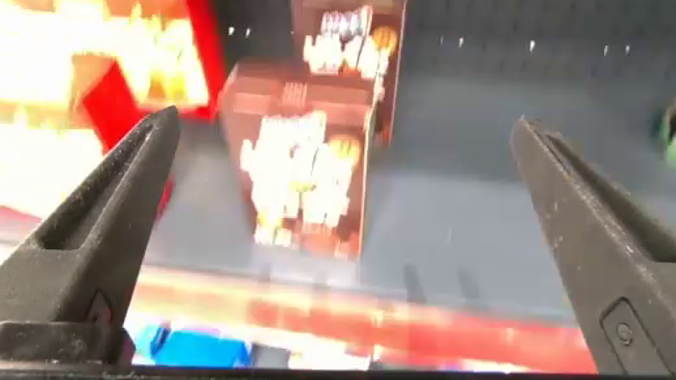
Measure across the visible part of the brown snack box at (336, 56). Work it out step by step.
True size ≈ 8.5 cm
Edge pixels: (302, 53), (398, 64)
Size in pixels = sqrt((398 - 302)^2 + (64 - 53)^2) = 97 px
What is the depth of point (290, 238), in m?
0.348
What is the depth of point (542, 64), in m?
0.446
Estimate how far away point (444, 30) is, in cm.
44.7
